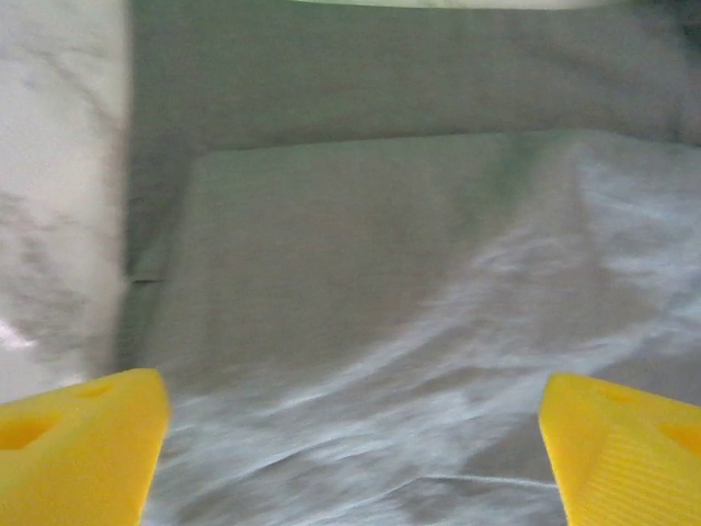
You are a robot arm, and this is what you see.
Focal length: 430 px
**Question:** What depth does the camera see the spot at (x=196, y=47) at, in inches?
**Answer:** About 7.4 in

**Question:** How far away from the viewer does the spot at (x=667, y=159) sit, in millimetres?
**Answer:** About 227 mm

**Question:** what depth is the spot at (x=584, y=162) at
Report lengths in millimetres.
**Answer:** About 214 mm

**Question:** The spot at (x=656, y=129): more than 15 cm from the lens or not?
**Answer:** Yep

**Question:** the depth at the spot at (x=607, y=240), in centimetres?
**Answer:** About 23.0 cm

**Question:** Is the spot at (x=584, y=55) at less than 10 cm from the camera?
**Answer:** Nope

